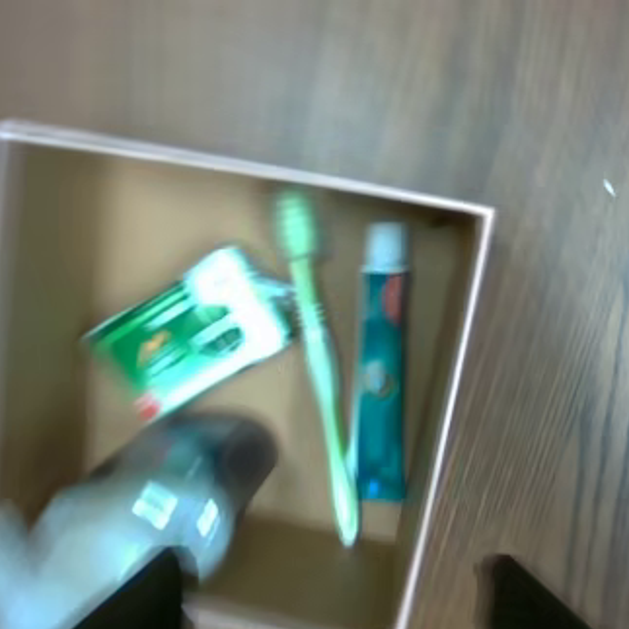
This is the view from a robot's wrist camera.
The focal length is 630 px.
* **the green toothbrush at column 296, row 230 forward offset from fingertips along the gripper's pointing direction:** 9.4 in
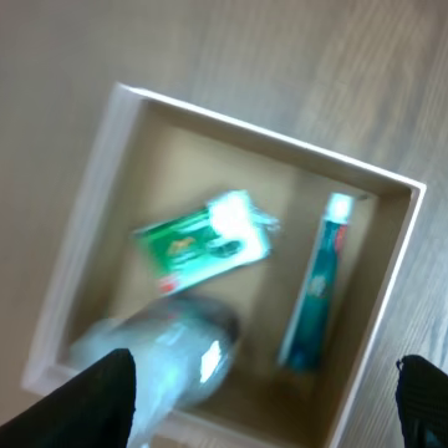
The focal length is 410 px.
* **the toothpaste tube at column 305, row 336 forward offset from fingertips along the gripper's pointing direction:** 7.5 in
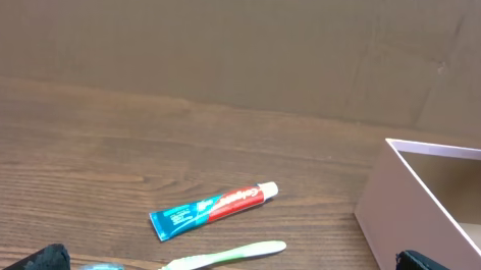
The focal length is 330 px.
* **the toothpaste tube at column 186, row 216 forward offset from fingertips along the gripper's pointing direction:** 7.7 in
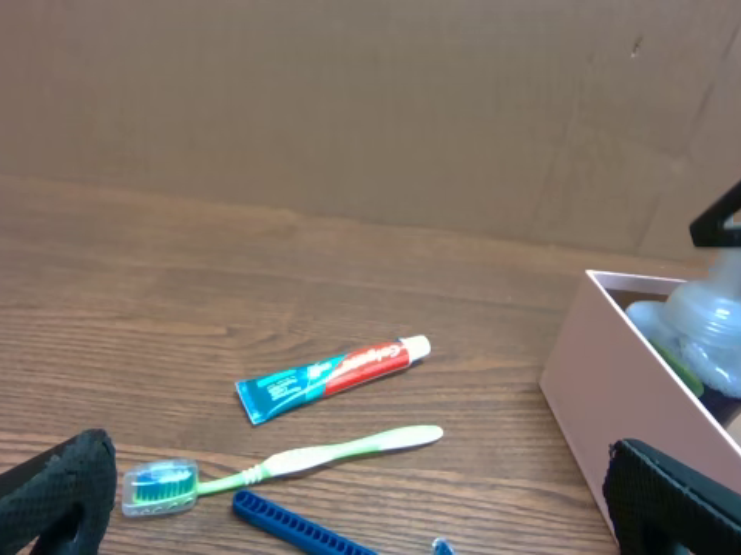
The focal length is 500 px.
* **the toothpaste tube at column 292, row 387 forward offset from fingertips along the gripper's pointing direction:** 7.7 in
